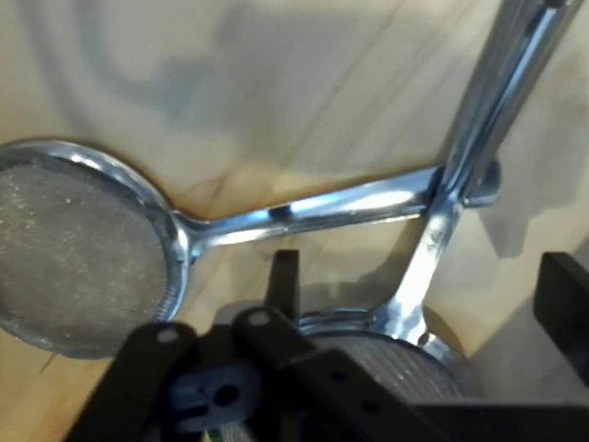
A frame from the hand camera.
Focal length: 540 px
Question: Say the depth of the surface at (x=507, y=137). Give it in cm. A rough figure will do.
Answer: About 16 centimeters.

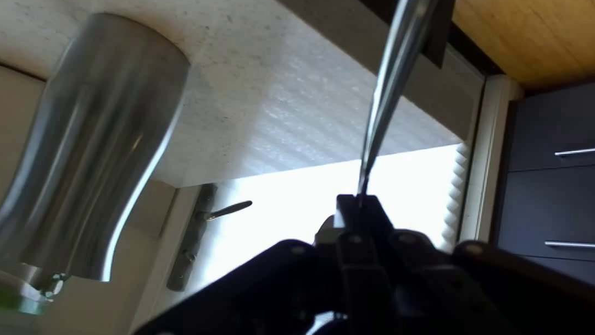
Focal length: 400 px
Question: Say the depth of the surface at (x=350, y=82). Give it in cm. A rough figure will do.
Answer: About 26 centimeters.

